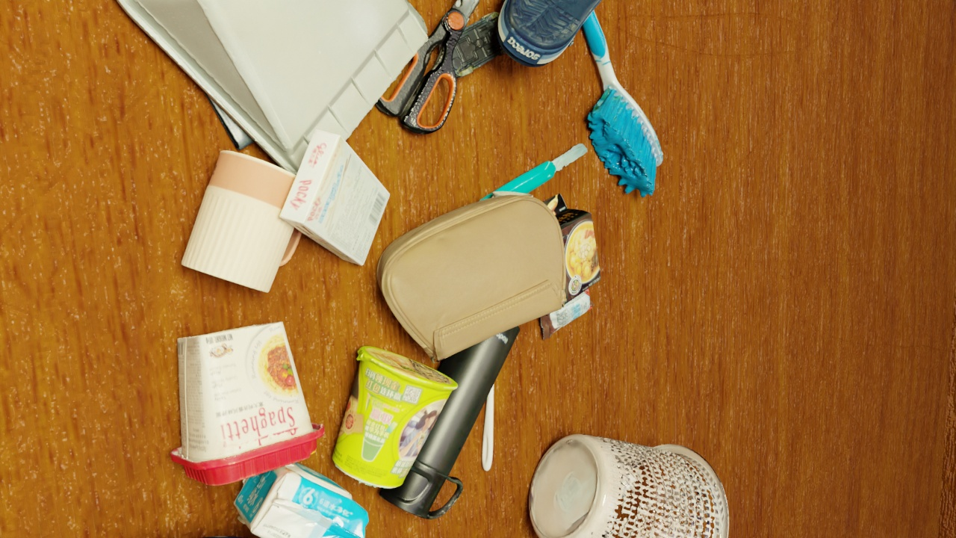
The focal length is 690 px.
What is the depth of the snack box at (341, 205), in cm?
65.6
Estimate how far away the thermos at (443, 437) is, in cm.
80.4
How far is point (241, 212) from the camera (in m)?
0.586
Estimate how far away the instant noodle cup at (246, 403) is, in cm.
61.6
